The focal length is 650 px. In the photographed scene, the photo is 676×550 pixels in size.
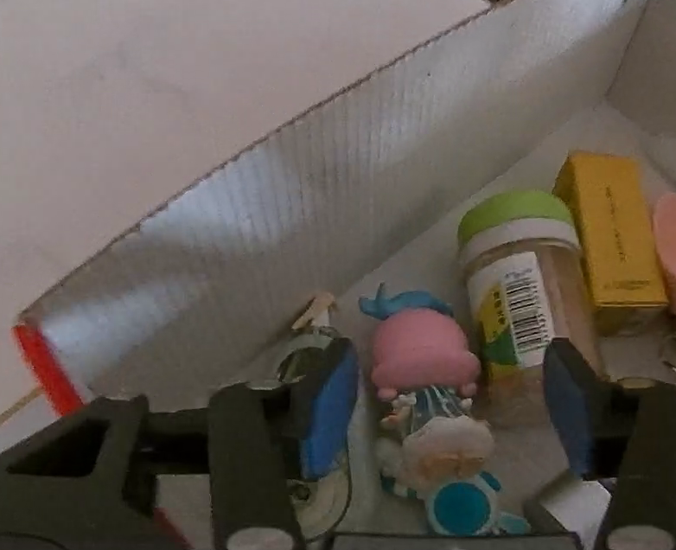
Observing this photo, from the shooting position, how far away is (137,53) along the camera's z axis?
31.3 cm

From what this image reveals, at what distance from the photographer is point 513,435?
0.219 m

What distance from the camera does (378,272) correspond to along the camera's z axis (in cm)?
25.6

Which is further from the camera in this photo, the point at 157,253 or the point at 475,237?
the point at 475,237

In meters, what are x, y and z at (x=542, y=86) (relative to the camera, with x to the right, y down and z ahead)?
(0.081, -0.075, 0.244)

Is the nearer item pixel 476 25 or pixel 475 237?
pixel 476 25

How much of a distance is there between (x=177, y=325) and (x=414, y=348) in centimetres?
7.4

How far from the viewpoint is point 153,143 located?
0.937 ft

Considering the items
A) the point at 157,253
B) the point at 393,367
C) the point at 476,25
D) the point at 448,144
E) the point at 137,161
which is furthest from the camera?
the point at 137,161

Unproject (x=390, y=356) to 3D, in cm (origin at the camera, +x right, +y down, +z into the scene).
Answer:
(1.6, 2.6, 20.7)

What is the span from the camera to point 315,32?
1.051ft

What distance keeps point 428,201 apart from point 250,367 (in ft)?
0.304

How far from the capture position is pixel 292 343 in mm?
232

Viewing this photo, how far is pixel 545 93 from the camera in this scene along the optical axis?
251 mm

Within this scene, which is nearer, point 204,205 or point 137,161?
point 204,205

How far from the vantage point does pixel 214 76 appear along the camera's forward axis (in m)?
0.306

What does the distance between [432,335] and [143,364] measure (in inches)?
3.59

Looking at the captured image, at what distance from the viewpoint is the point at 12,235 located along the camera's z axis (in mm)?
263

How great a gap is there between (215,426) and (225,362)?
0.439 feet

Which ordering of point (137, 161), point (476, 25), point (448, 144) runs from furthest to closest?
point (137, 161) > point (448, 144) > point (476, 25)

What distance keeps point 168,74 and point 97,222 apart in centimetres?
8.8

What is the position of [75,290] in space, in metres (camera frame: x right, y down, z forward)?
(-0.061, 0.005, 0.142)

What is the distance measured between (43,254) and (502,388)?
0.633ft
